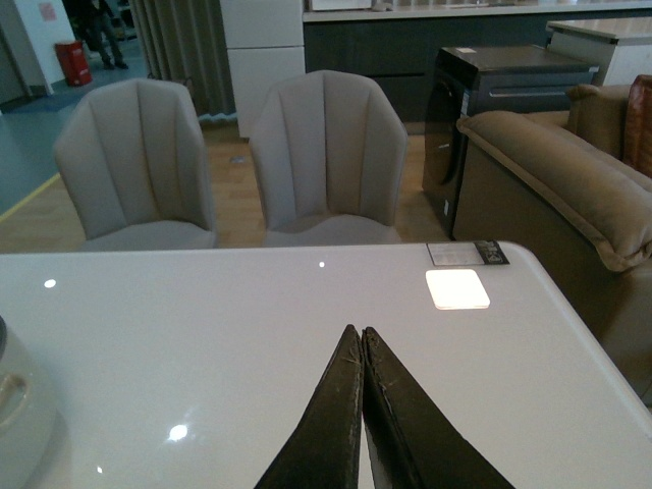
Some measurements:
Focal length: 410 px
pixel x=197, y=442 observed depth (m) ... 0.449
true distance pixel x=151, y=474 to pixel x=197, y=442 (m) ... 0.052
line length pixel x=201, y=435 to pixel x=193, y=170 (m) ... 0.904
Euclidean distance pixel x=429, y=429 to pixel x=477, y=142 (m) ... 1.704
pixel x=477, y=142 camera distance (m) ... 1.603
